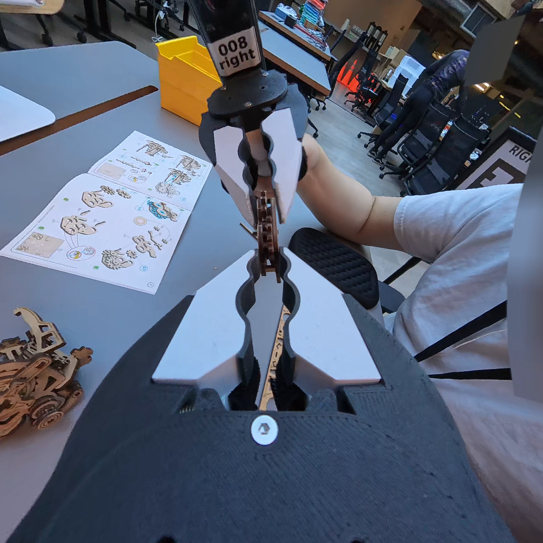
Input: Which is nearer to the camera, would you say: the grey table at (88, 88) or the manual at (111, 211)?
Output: The manual.
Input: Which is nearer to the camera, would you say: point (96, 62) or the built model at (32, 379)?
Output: The built model at (32, 379).
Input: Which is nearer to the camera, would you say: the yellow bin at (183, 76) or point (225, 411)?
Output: Point (225, 411).
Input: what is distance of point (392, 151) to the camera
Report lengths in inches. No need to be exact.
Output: 172 inches.
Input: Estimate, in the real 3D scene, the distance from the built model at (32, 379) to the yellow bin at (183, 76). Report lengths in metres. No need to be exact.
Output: 0.53 metres.
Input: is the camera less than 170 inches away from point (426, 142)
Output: Yes.
